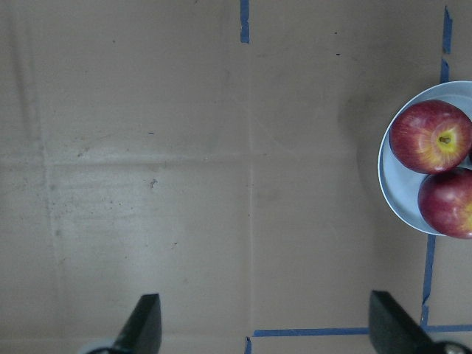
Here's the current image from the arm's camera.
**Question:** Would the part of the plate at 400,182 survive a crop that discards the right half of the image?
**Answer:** no

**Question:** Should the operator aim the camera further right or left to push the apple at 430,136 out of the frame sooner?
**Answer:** left

